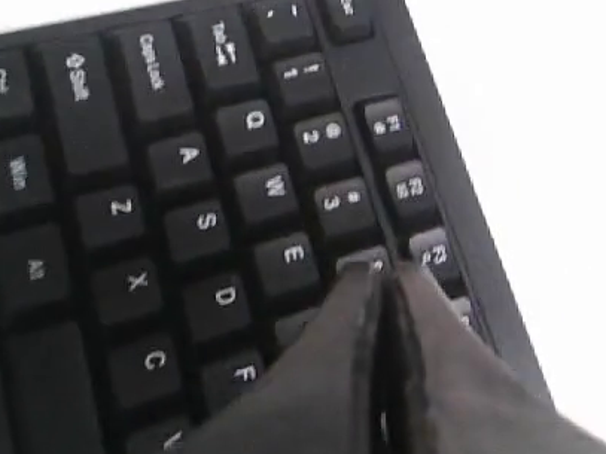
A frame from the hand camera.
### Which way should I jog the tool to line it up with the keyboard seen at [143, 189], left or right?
left

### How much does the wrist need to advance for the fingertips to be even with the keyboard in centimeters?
6.9 cm

